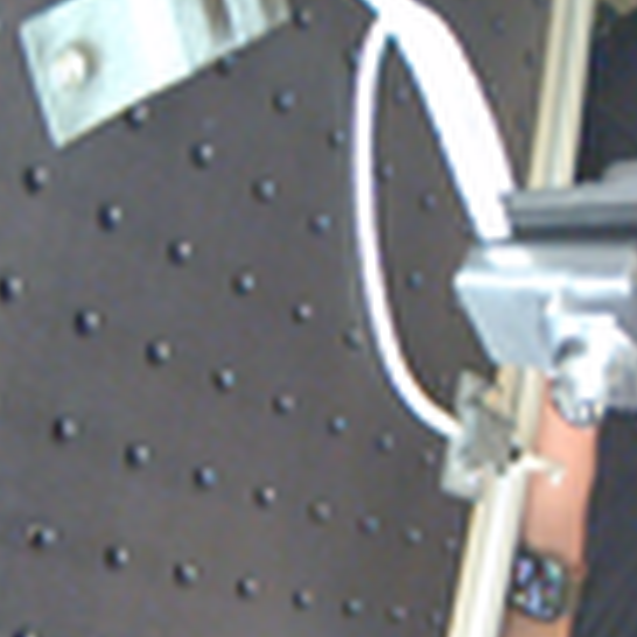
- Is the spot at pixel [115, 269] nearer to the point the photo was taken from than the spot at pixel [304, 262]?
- Yes.
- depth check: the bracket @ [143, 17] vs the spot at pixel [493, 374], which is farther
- The spot at pixel [493, 374].
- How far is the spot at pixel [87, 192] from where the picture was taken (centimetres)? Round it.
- 21cm.
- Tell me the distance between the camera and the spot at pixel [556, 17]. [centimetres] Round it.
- 37cm.
